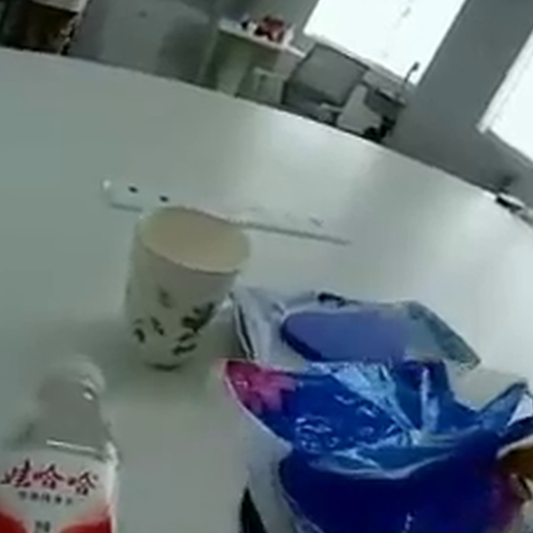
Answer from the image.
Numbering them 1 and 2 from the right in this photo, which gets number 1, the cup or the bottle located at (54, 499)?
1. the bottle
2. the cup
2
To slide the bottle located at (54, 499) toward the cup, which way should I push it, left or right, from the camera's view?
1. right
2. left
1
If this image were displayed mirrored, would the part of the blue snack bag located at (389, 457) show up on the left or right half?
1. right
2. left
2
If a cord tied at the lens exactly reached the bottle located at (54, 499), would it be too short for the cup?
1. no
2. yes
2
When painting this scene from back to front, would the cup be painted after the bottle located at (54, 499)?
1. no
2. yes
1
